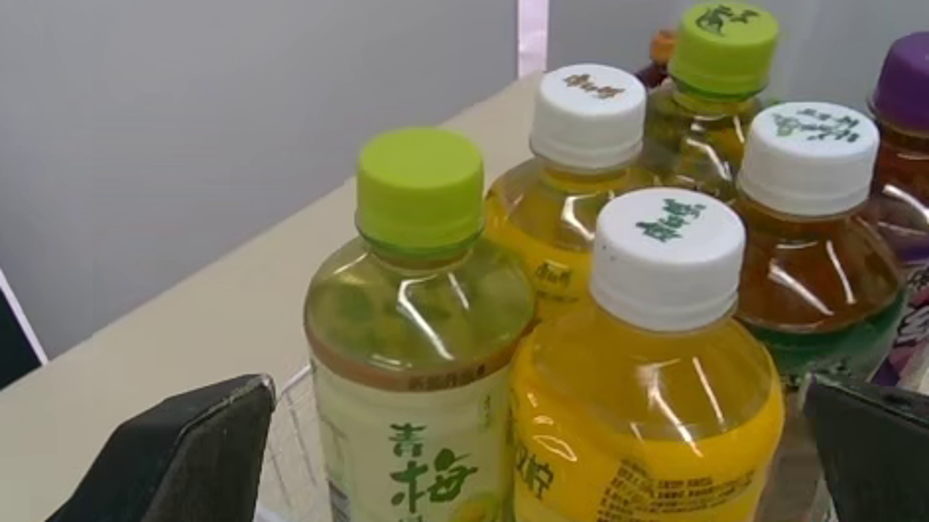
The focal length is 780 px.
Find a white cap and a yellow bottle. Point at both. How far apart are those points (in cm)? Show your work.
White cap: at (670, 245), depth ≈ 15.7 cm
Yellow bottle: at (648, 396), depth ≈ 16.7 cm
Offset across the image ≈ 3.2 cm
Depth offset = 16.7 − 15.7 = 1.0 cm
Distance = √(offset across the image² + depth offset²) = √(3.2² + 1.0²) = 3.4 cm
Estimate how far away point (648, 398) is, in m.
0.17
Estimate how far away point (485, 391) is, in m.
0.20
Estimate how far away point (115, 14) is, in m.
0.66
